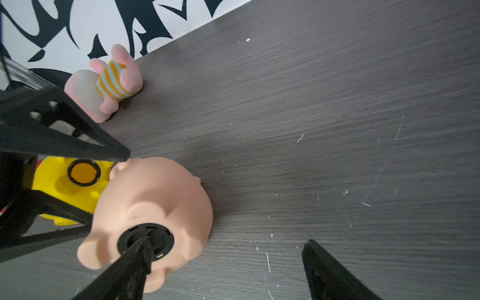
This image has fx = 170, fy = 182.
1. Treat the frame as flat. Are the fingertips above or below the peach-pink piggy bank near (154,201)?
below
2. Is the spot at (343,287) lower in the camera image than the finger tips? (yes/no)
yes
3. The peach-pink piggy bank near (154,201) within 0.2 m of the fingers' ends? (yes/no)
yes
